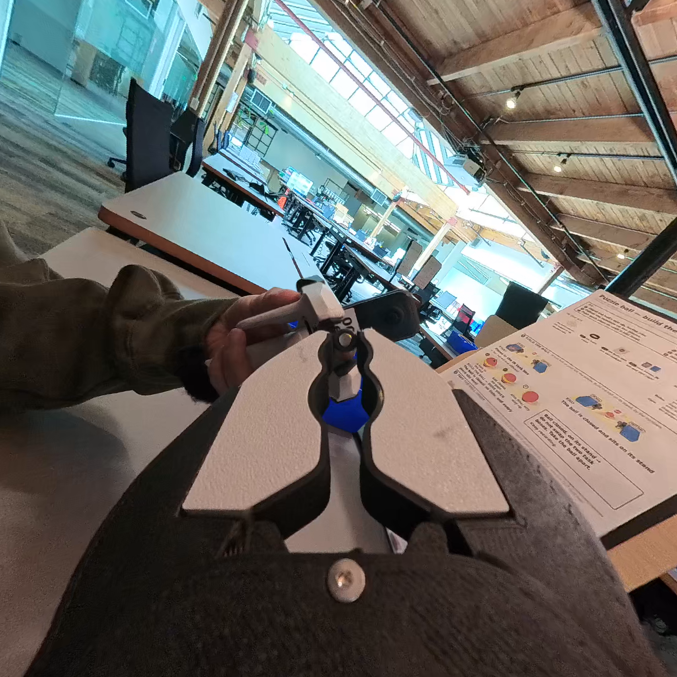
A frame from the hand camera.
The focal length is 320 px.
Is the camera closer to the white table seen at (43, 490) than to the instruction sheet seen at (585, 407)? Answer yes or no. yes
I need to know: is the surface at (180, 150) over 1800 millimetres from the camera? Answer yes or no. yes
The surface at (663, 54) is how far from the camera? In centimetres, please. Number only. 266.4
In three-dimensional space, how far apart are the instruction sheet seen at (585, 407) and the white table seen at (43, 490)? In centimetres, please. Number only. 58.3
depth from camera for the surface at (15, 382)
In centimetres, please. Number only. 25.9
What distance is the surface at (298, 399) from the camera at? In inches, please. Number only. 3.6
